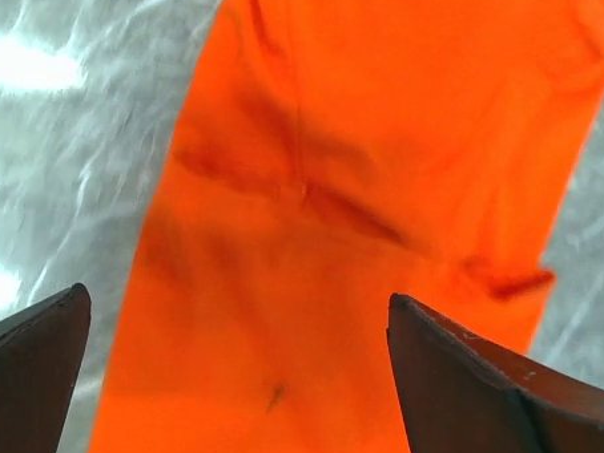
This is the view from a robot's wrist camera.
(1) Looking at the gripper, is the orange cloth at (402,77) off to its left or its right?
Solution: Right
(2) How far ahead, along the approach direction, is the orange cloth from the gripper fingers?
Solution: 5.1 in
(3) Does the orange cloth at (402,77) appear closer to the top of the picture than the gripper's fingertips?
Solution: Yes
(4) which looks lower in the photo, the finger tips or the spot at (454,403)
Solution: The spot at (454,403)
